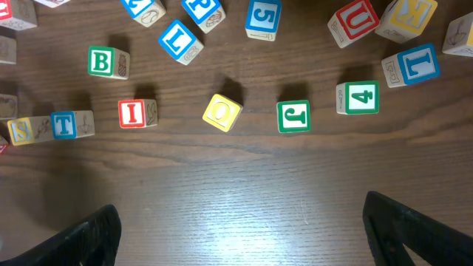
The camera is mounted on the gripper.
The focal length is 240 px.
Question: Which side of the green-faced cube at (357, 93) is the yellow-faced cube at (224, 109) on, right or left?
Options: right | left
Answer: left

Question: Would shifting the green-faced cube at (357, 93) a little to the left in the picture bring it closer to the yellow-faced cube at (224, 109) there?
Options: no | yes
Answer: yes

